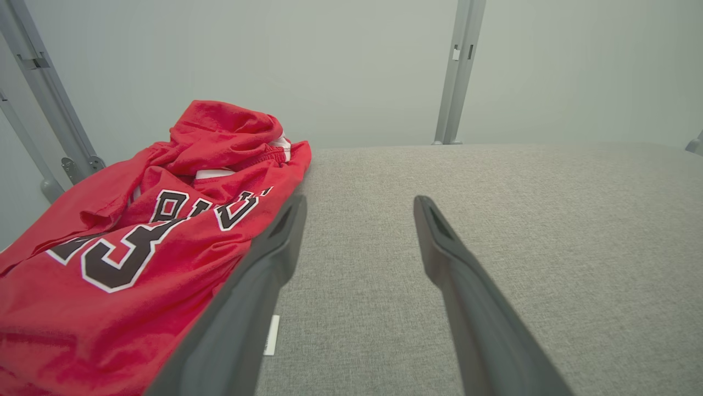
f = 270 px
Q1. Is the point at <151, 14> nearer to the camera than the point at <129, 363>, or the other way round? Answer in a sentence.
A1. Comparing how far the point at <129, 363> and the point at <151, 14> are from the camera, the nearer is the point at <129, 363>.

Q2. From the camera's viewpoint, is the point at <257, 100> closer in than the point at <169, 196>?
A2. no

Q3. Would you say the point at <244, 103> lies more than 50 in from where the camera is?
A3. no

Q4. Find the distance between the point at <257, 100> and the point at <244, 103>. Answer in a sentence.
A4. The actual distance between the point at <257, 100> and the point at <244, 103> is close to 1.4 in.

